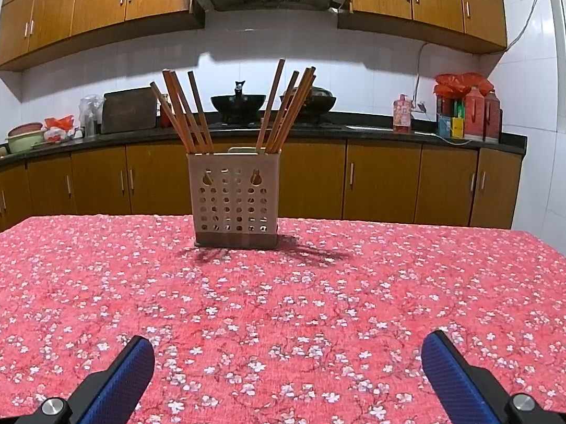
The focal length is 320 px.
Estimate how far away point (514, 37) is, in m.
1.402
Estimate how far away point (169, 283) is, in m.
0.379
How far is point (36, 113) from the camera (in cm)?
185.0
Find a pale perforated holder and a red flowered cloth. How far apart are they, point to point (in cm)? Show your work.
Pale perforated holder: pixel (235, 183), depth ≈ 45.3 cm
Red flowered cloth: pixel (290, 405), depth ≈ 22.1 cm
Difference in the image plane ≈ 22.1 cm
Depth difference = 45.3 − 22.1 = 23.2 cm
Total distance = √(difference in the image plane² + depth difference²) = √(22.1² + 23.2²) = 32.0 cm
